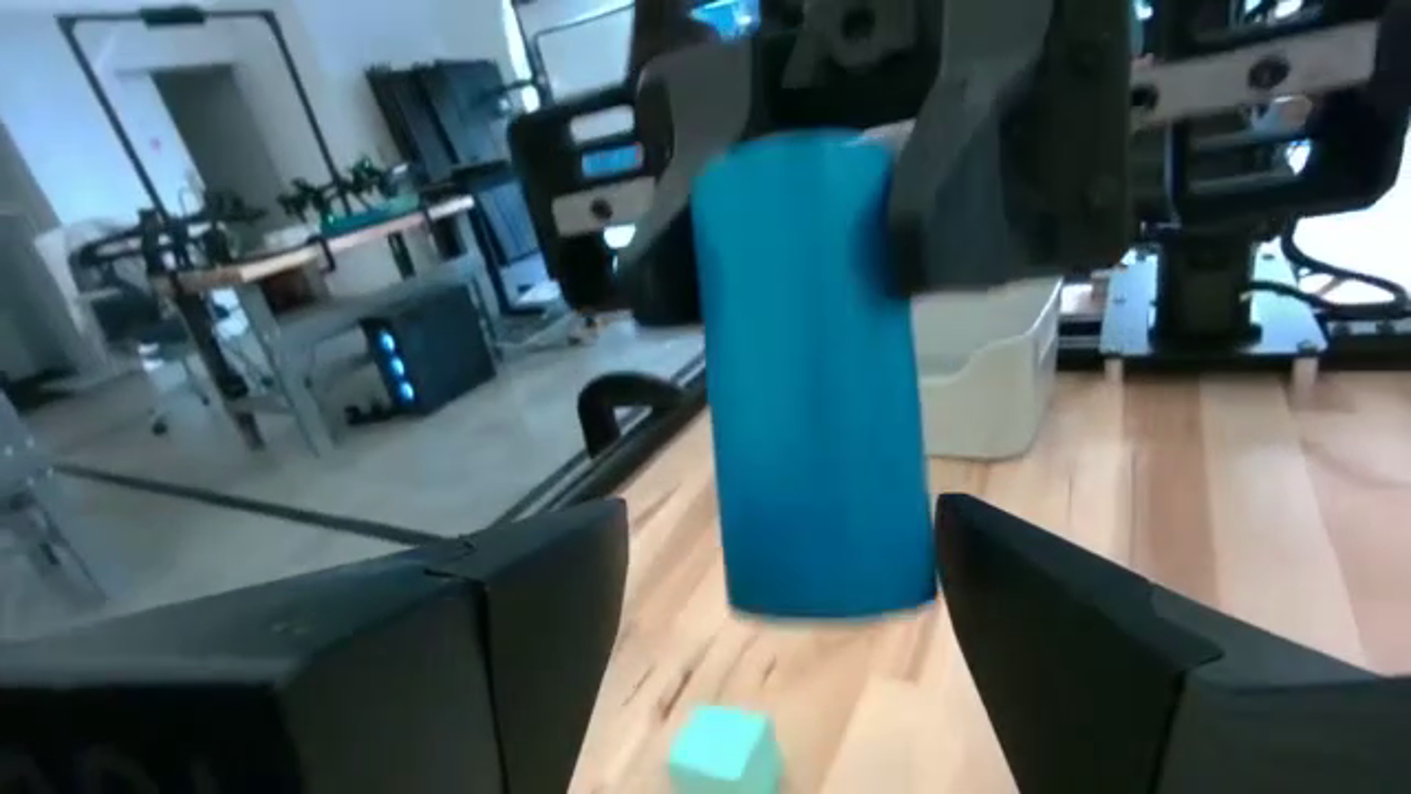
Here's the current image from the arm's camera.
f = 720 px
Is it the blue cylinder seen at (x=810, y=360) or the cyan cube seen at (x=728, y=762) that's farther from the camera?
the cyan cube

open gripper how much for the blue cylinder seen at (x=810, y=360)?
2.9 cm

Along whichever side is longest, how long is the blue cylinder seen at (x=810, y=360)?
6.4 cm

